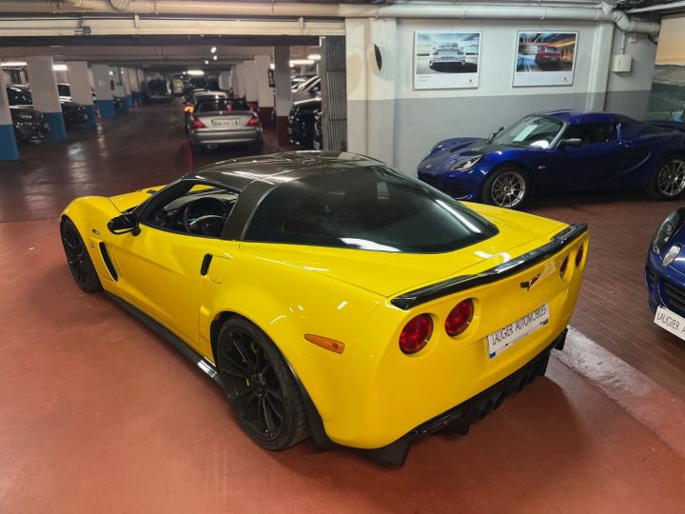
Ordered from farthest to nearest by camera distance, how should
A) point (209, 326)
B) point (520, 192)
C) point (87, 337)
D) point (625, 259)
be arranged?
point (520, 192) → point (625, 259) → point (87, 337) → point (209, 326)

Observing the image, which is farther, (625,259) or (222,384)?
(625,259)

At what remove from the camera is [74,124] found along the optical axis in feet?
64.1

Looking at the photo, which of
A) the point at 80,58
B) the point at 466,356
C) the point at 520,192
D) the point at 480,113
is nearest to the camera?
the point at 466,356

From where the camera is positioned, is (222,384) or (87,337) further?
(87,337)

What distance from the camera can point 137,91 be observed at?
43.3 metres

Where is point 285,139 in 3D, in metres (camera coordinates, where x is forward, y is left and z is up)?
(14.02, 1.54, 3.20)

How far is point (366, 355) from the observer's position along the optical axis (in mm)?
1797

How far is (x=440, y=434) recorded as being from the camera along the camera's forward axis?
8.09 feet

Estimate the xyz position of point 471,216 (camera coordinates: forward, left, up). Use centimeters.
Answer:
(270, -68, 21)

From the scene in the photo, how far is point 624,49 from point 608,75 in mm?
488

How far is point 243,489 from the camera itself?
85.6 inches

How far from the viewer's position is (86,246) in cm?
388

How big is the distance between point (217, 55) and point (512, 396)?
21.4m

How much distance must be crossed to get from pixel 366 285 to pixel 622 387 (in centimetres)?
181

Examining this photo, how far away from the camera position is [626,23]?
28.5 ft

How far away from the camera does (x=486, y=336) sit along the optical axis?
2027 mm

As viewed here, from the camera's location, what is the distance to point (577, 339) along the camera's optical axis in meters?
3.35

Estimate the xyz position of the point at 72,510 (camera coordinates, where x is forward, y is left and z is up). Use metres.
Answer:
(2.09, 1.09, -1.03)

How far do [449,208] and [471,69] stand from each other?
21.1 feet

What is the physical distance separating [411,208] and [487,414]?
1.07m

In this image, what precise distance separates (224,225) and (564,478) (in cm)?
196

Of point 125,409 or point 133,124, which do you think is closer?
point 125,409
